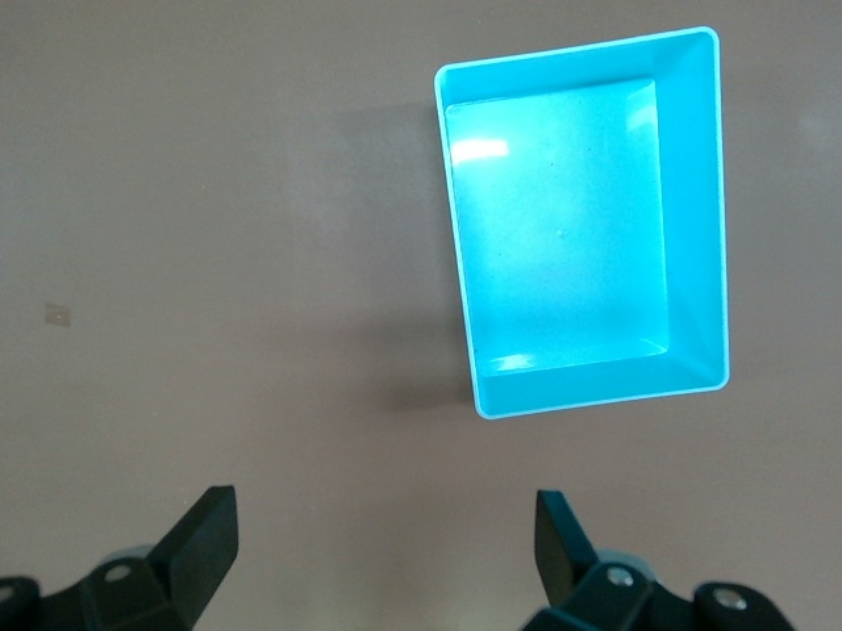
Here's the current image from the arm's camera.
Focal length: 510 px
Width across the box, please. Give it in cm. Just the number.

25.5

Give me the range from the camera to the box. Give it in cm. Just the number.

48.5

